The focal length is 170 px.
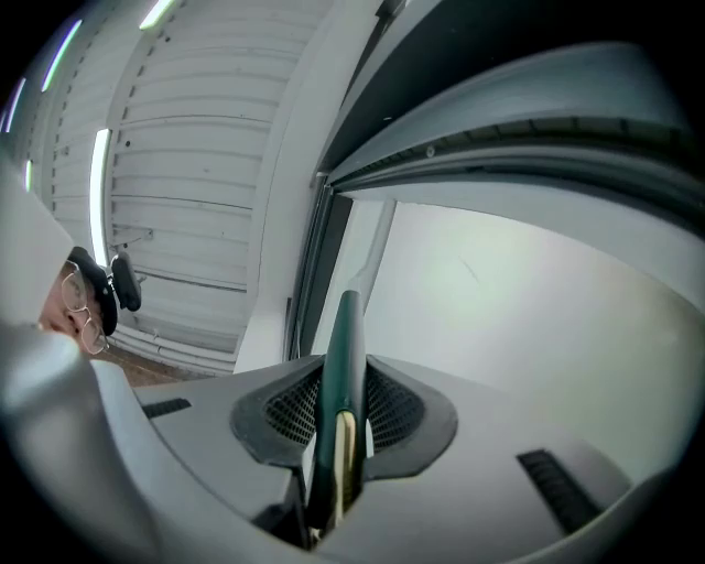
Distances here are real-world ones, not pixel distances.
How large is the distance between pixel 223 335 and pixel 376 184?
223.2 cm

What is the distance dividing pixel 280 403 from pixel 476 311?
146mm

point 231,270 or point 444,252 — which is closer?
point 444,252

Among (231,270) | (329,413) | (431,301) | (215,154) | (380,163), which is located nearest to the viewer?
(329,413)

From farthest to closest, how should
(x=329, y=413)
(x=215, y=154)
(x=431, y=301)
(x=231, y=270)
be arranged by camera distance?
(x=231, y=270)
(x=215, y=154)
(x=431, y=301)
(x=329, y=413)

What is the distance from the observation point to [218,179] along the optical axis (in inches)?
39.77

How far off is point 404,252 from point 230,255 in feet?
5.223

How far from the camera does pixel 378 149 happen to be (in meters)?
0.116

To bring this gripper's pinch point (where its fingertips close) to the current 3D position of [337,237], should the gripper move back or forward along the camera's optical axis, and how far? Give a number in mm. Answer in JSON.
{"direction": "forward", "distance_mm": 353}

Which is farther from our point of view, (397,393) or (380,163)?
(380,163)

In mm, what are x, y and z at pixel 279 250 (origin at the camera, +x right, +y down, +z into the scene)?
(-527, -199, 1174)

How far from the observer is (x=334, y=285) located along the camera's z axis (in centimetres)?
48.6

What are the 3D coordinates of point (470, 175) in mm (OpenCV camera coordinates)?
(65, -55, 70)

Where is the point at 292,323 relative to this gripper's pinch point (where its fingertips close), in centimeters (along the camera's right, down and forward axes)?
(-18.0, 9.6, 40.6)

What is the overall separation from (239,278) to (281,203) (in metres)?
0.864

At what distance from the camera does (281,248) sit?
1169 mm

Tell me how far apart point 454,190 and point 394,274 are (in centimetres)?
13.9

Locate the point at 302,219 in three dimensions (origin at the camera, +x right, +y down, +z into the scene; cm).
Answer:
(-33.4, -40.4, 110.7)

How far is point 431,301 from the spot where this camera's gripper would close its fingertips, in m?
0.107

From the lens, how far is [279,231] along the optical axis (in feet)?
3.670

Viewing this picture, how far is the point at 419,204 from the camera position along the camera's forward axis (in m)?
0.181

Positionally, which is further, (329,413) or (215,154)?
(215,154)

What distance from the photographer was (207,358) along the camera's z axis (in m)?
1.263

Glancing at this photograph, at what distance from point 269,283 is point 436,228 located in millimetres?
1336

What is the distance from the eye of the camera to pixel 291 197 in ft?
3.393

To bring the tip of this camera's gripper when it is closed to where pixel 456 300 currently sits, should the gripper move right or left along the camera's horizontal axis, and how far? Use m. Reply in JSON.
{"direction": "right", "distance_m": 0.102}

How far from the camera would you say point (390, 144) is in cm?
9.9
